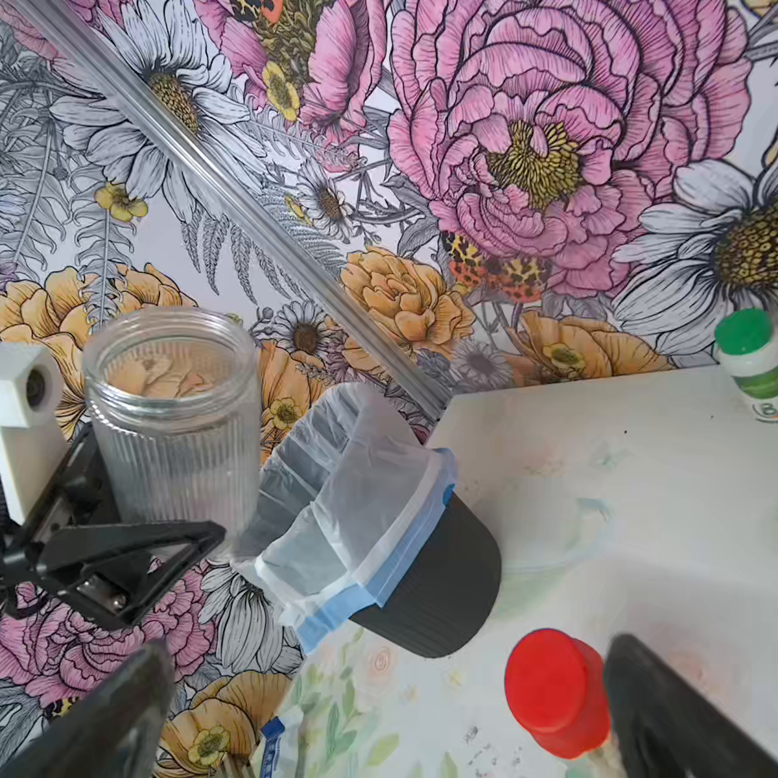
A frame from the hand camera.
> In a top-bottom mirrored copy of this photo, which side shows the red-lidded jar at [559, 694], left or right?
right
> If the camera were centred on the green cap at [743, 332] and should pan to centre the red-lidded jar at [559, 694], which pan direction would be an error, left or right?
right
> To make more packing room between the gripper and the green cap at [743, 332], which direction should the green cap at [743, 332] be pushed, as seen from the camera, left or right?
right
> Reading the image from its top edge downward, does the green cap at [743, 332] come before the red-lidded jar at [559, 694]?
yes
